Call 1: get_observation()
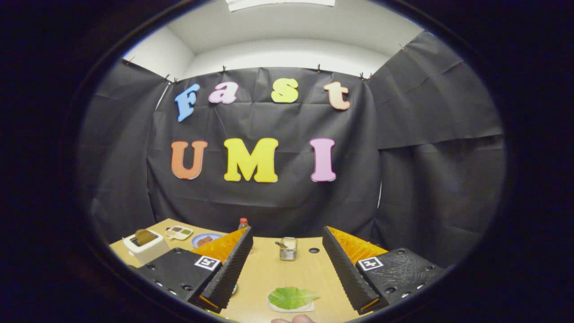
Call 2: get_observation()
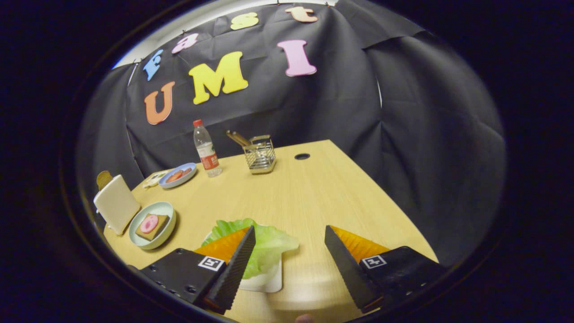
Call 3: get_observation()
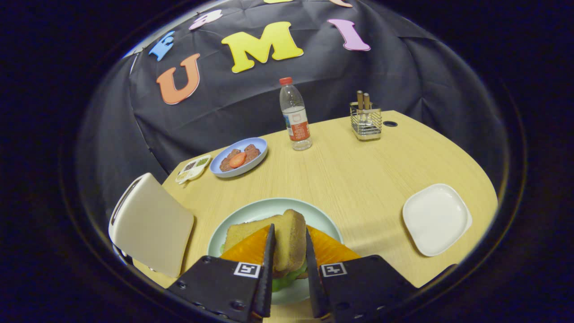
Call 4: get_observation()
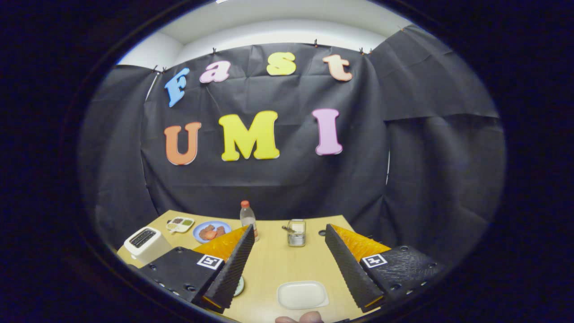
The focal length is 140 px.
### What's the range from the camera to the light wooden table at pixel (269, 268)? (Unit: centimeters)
37.8

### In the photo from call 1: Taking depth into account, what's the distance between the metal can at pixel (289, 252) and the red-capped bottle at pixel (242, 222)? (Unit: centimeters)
26.6

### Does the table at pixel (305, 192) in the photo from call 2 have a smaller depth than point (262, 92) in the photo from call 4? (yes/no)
Yes.

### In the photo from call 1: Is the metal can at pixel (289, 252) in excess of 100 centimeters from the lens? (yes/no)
No.

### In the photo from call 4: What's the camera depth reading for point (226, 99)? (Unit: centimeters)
77.2

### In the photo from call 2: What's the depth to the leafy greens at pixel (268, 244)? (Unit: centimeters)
17.5

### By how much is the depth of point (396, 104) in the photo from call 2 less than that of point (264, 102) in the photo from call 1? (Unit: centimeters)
40.8

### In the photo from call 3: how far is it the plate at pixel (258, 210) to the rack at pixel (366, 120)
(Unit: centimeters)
38.9

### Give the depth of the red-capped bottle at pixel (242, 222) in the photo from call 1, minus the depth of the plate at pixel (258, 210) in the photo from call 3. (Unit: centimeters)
31.1

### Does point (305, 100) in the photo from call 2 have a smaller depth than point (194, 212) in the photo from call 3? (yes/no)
No.

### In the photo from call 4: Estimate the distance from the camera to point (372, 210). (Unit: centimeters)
88.9

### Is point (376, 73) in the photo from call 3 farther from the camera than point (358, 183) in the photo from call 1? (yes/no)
No.

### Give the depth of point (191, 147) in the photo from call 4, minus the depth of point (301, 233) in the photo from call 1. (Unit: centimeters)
-13.0

